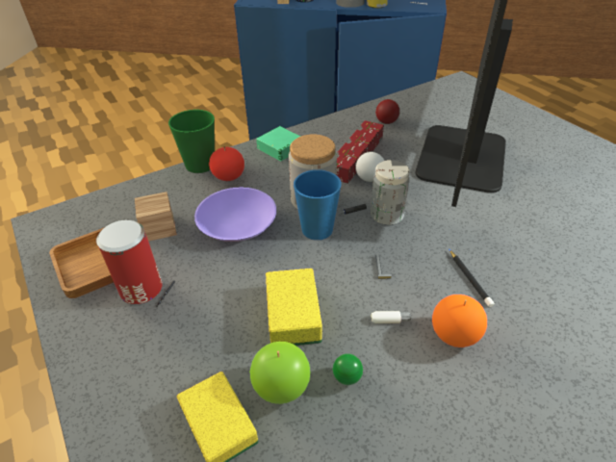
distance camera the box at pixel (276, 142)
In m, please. 1.024
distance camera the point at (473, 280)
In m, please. 0.748
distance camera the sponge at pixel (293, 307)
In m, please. 0.674
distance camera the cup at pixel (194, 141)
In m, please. 0.929
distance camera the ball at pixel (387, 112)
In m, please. 1.088
